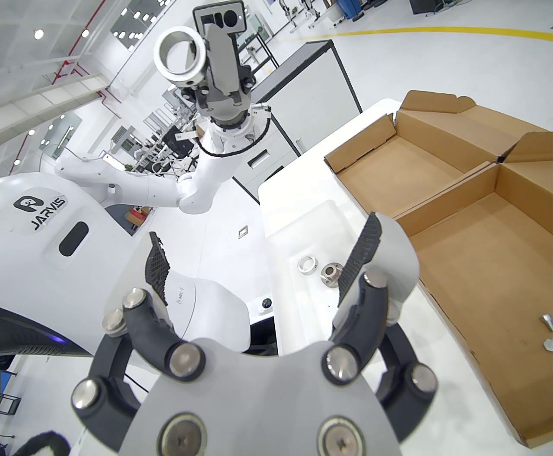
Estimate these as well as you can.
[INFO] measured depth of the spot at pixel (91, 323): 12.2in.
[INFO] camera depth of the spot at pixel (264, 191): 36.0in.
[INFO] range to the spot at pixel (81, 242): 13.1in.
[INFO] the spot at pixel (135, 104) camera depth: 223.1in.
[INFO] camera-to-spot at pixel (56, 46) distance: 163.9in.
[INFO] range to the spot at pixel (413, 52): 83.0in.
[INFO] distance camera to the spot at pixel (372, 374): 12.1in.
